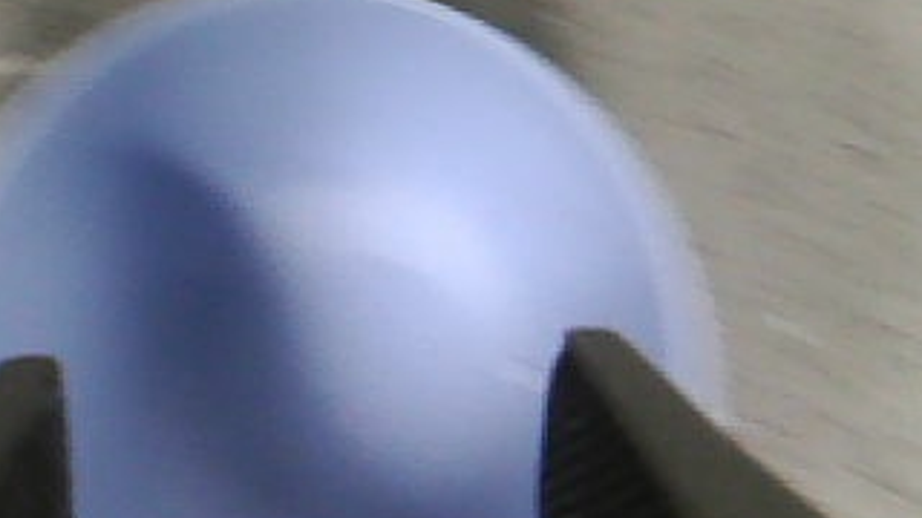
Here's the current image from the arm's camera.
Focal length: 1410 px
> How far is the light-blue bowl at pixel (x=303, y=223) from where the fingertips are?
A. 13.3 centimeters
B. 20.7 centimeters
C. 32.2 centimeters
B. 20.7 centimeters
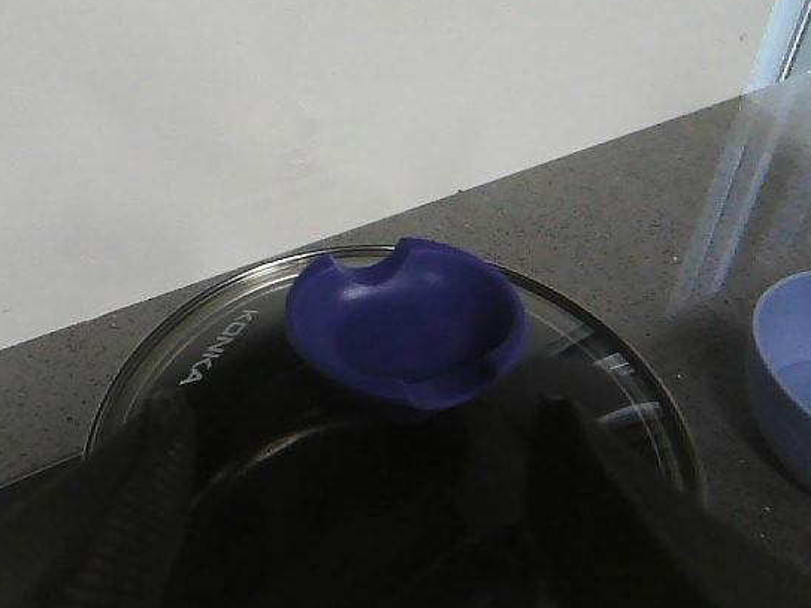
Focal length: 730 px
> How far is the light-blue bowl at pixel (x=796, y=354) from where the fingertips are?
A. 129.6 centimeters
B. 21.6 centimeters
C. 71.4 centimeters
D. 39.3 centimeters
D. 39.3 centimeters
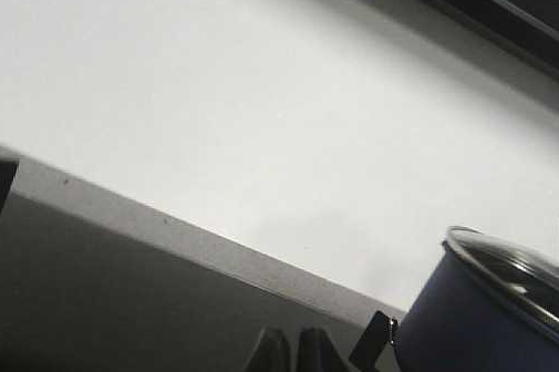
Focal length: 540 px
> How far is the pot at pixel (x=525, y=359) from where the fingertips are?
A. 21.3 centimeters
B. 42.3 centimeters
A. 21.3 centimeters
